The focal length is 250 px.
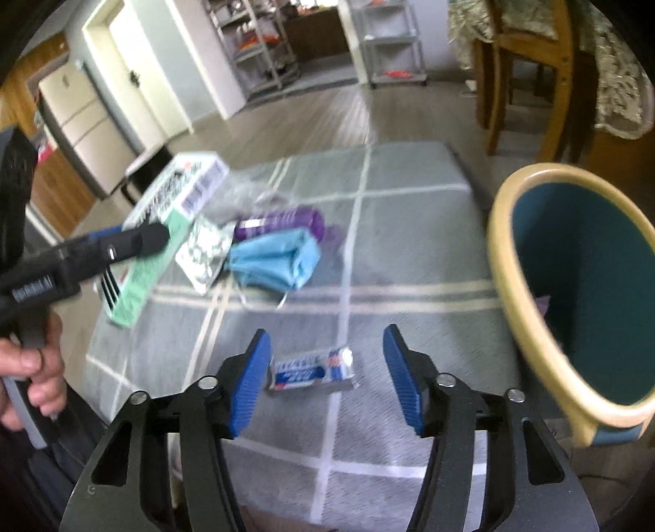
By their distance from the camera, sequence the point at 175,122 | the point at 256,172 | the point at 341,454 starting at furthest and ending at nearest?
the point at 175,122 > the point at 256,172 > the point at 341,454

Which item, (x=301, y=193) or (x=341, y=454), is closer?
(x=341, y=454)

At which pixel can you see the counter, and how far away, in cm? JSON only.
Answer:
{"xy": [409, 228], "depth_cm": 21.0}

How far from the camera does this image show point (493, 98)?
0.58 m

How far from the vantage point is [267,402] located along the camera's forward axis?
0.506 ft

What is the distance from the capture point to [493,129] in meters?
0.53

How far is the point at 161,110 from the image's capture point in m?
1.86

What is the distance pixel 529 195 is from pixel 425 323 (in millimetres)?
168

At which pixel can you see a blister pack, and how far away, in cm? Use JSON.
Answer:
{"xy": [204, 254], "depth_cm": 24.3}

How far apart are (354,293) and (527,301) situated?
12.3 centimetres

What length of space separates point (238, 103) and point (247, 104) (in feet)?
0.31

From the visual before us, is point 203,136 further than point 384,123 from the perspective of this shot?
Yes

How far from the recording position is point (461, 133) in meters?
0.70

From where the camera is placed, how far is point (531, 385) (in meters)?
0.11

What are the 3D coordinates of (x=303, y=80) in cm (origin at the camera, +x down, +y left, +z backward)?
(-174.8, 23.4, -183.9)

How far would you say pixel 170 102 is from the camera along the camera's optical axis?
1.79m

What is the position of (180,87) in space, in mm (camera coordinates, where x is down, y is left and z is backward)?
(-1530, 1242, -1418)

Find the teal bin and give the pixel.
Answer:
[573,286]

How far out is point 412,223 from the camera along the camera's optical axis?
212mm

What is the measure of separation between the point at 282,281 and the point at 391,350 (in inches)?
4.44
